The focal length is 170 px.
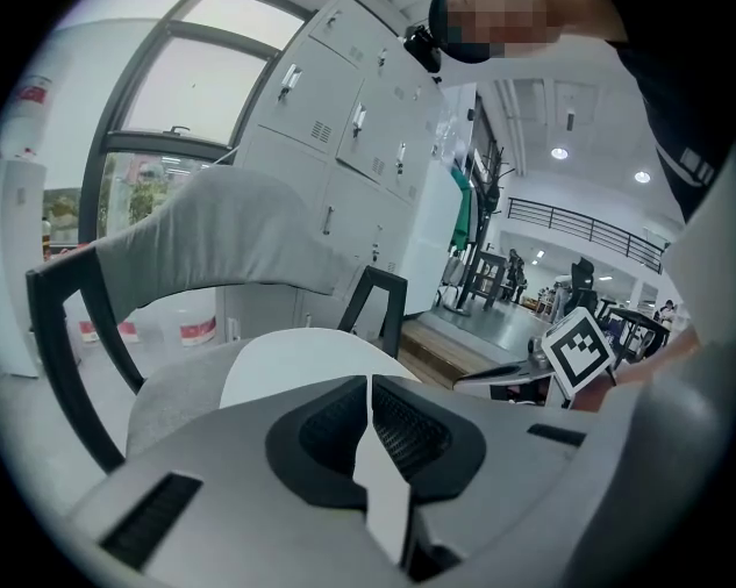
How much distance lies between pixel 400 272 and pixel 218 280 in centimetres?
96.2

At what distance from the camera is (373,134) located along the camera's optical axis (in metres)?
0.612

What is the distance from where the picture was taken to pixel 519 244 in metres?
5.066

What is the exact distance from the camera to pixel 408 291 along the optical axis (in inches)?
44.74

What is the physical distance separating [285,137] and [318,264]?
450 millimetres

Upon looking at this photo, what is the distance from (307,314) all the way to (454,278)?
2192 millimetres

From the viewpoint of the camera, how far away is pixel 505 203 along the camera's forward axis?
4.861 m

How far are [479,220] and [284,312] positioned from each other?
2.110 metres

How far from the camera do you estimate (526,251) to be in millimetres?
5069

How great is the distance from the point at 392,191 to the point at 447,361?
3.268 ft

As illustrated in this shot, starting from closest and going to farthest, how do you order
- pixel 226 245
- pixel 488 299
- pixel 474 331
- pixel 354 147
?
pixel 226 245 < pixel 354 147 < pixel 474 331 < pixel 488 299

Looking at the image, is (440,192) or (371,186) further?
(440,192)

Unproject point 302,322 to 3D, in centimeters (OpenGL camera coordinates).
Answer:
(-28.7, -12.7, -74.6)

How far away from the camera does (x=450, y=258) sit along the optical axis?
2.316m

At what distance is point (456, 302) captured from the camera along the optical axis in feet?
6.676

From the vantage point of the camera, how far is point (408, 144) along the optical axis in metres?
0.755

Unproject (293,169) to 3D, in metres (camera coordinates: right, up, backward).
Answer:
(-0.249, 0.417, -0.487)

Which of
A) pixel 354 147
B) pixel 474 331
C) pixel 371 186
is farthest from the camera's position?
pixel 474 331

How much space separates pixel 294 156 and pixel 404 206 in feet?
2.059

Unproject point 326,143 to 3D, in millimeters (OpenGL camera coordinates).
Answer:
(-154, 550, -514)

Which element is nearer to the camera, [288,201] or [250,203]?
[250,203]

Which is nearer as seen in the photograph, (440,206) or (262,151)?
(262,151)

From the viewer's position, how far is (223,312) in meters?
0.510
